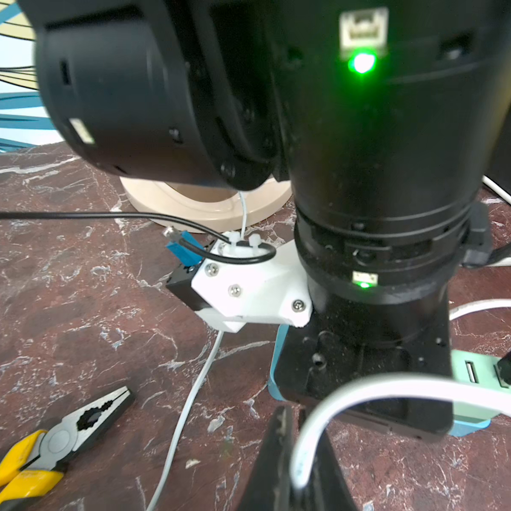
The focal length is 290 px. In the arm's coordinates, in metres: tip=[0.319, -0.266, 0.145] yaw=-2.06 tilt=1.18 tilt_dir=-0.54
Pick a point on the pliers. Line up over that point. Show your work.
Pliers: pixel (32, 467)
Where the gripper would land: (270, 467)
Gap right in the image ≈ -0.145 m
Gap up in the image ≈ -0.002 m
Image right, in the arm's axes = (cos(yaw), sin(yaw)) = (cos(-2.06), sin(-2.06)) = (-0.470, -0.883)
Image up, in the arm's axes = (-sin(yaw), cos(yaw)) = (0.883, -0.470)
Move = gap right · image right + gap up · image up = -0.145 · (-0.470, -0.883) + (-0.002) · (0.883, -0.470) = (0.066, 0.129) m
Target = tip + move = (0.319, -0.266) + (0.066, 0.129) = (0.385, -0.137) m
Length of the move = √(0.066² + 0.129²) = 0.145 m
Lined up already (within 0.02 m)? 0.145 ≥ 0.02, so no
